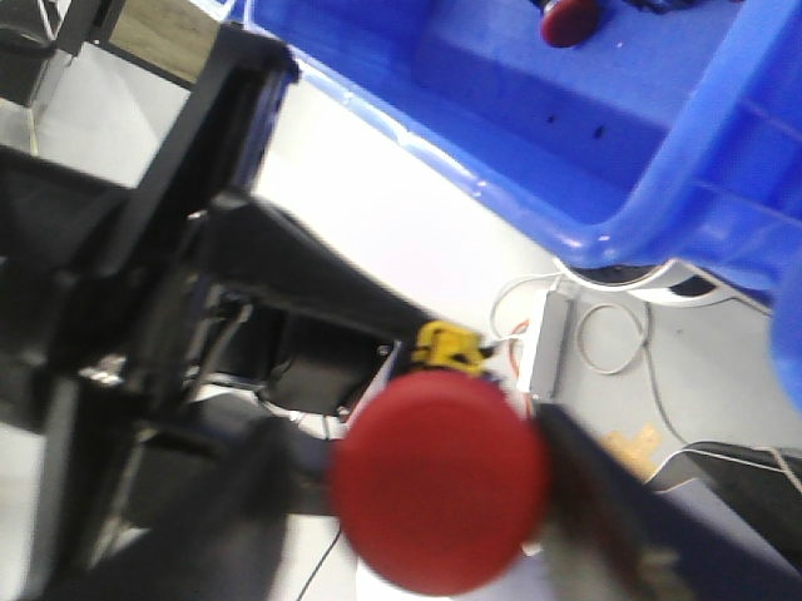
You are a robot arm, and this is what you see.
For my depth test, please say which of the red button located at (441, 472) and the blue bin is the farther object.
The blue bin.
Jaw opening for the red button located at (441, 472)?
About 1.3 inches.
